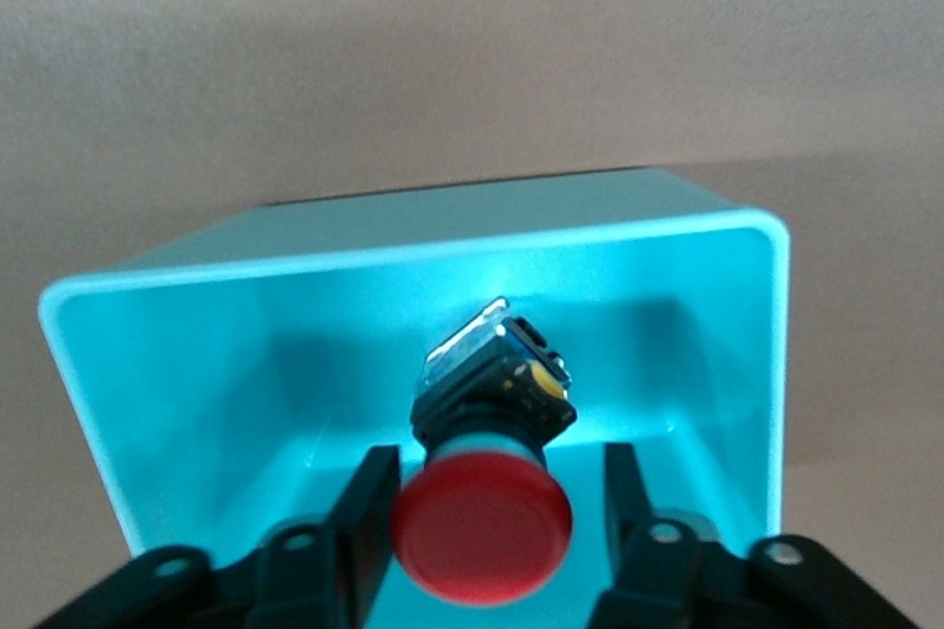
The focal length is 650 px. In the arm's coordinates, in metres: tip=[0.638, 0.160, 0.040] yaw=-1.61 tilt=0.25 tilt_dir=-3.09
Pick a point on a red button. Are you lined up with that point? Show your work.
Red button: pixel (483, 518)
Spot straight below the gripper: (502, 479)
Offset right in the image: about -0.002 m
Offset up in the image: about 0.018 m, ignoring height (the point only appears below the landing spot because of the viewpoint)
Image right, in the arm's axes = (cos(yaw), sin(yaw)) = (cos(-1.61), sin(-1.61)) = (-0.039, -0.999)
Image up, in the arm's axes = (-sin(yaw), cos(yaw)) = (0.999, -0.039)
Move = offset right * image right + offset up * image up = -0.002 * (-0.039, -0.999) + 0.018 * (0.999, -0.039) = (0.018, 0.001) m
Goal = tip + move = (0.638, 0.160) + (0.018, 0.001) = (0.656, 0.161) m
Length of the move = sqrt(0.018^2 + 0.001^2) = 0.018 m
Lined up (within 0.02 m)? 0.018 < 0.02, so yes
